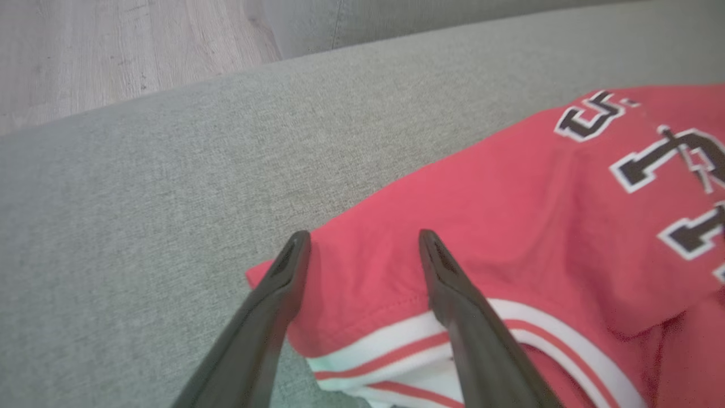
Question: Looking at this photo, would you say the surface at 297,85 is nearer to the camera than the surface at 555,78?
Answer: yes

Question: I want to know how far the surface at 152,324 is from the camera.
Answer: 11.8cm

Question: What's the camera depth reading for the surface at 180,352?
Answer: 11.5cm

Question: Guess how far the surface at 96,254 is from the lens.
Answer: 12.7cm

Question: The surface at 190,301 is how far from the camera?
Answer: 12.3cm

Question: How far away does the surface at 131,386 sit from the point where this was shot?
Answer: 10.9cm

